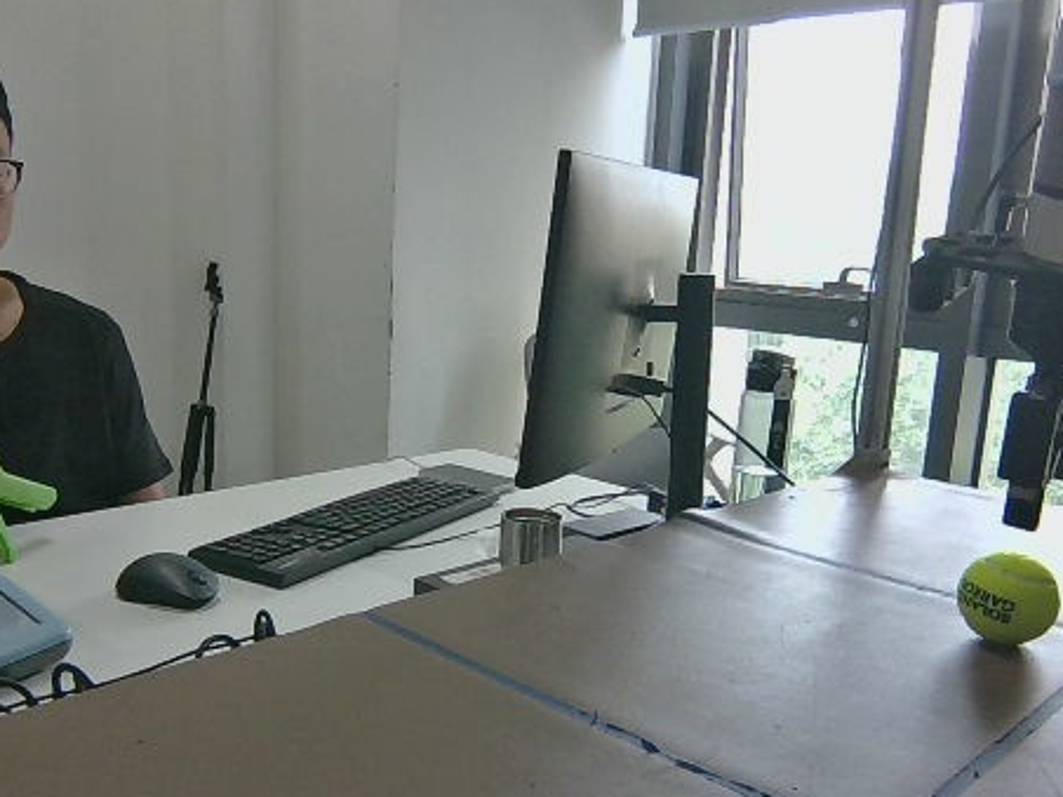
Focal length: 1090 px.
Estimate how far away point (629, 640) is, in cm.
77.5
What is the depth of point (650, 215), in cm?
120.4
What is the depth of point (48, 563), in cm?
113.3
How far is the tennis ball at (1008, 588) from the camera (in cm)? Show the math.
True size: about 6.5 cm
Edge pixels: (1008, 553), (1008, 645)
Size in pixels = 645 - 553 = 92 px
Distance from the camera = focal length * true size / size in pixels = 1090 * 6.5 / 92 = 77.0 cm
